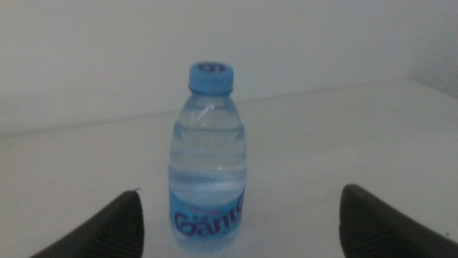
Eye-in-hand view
Prompt: Question for the scene: gripper goes 20 cm ahead in its facing direction — is the bottle still beyond it?
Response: nope

Prompt: What distance lies between the blue cap and the tips of the gripper?
Response: 11.1 cm

Prompt: Find the left/right offset of the bottle relative to the tips of the gripper.
Response: 1.5 cm left

